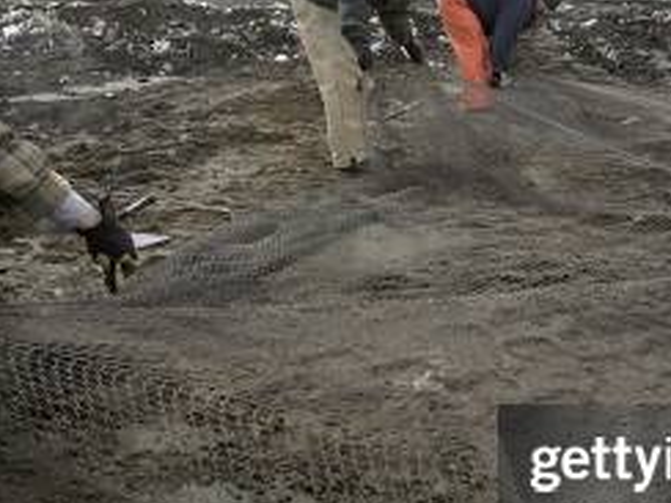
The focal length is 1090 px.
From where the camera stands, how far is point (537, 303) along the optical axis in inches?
117

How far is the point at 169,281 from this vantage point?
3.04 metres

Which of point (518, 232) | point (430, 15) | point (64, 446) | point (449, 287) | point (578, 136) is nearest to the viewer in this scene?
point (64, 446)

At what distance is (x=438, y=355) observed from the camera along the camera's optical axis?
2723 millimetres

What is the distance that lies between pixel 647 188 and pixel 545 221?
0.65 metres

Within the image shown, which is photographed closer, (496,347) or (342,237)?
(496,347)

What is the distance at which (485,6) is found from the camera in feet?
20.2

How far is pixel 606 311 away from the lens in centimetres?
294

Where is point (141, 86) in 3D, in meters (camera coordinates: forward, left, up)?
(8.37, 1.48, 1.26)

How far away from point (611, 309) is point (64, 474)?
1.58 m

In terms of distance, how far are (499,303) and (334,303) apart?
46cm

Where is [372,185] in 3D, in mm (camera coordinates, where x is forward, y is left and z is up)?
(4761, -163, 286)

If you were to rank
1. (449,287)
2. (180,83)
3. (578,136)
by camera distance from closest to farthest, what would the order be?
(449,287) → (578,136) → (180,83)

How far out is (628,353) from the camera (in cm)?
274

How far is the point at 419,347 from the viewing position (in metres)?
2.77

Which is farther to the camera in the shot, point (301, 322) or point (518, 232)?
point (518, 232)

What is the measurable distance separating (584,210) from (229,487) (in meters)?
2.55

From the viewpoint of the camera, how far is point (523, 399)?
252 cm

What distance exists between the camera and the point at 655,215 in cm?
415

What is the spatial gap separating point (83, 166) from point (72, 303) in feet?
9.49

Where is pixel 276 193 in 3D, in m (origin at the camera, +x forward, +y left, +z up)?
(4.94, 0.27, 0.26)

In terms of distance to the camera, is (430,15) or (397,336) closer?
(397,336)

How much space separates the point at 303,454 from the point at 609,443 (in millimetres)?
663
